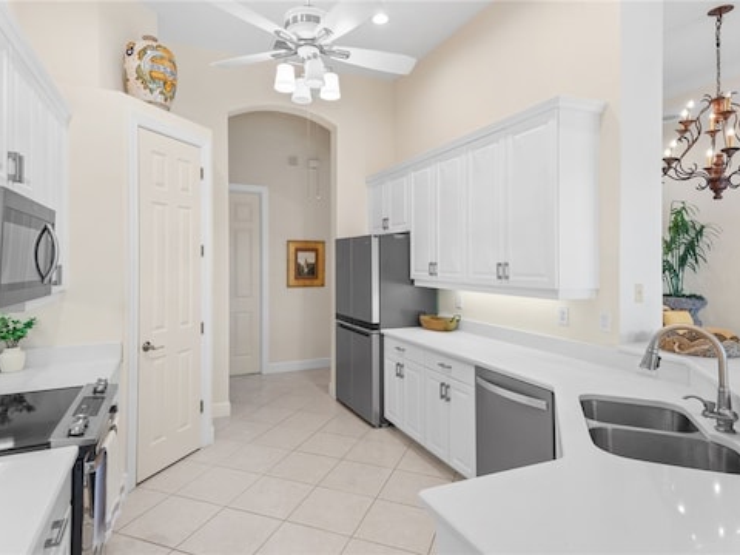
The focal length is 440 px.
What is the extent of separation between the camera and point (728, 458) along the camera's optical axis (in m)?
1.50

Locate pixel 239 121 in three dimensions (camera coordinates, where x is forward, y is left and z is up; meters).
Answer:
(5.77, 1.73, 2.06)

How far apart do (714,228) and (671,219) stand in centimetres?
68

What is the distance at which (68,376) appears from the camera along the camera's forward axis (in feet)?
7.68

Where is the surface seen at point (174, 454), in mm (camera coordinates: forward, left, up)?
(3218, 1446, -1303)

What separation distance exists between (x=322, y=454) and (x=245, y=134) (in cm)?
422

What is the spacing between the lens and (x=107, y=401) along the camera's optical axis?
1941 millimetres

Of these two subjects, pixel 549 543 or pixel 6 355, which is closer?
pixel 549 543

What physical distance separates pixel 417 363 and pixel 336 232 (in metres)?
1.91

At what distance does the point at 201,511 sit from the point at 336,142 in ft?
12.0

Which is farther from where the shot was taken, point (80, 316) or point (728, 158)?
point (728, 158)

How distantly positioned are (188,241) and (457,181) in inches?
82.6

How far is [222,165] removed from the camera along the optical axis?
13.9ft

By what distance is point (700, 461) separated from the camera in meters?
1.57

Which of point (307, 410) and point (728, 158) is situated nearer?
point (728, 158)

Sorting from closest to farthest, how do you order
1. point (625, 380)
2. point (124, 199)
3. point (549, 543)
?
point (549, 543), point (625, 380), point (124, 199)

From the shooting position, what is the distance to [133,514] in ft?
8.41

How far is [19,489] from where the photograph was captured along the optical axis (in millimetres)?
1215

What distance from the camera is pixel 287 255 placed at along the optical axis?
6146 mm

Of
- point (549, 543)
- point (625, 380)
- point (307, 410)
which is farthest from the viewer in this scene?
point (307, 410)

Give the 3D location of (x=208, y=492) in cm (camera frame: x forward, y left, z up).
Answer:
(285, 105, -140)

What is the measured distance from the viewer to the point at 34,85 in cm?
200

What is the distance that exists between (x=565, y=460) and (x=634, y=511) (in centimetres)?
28
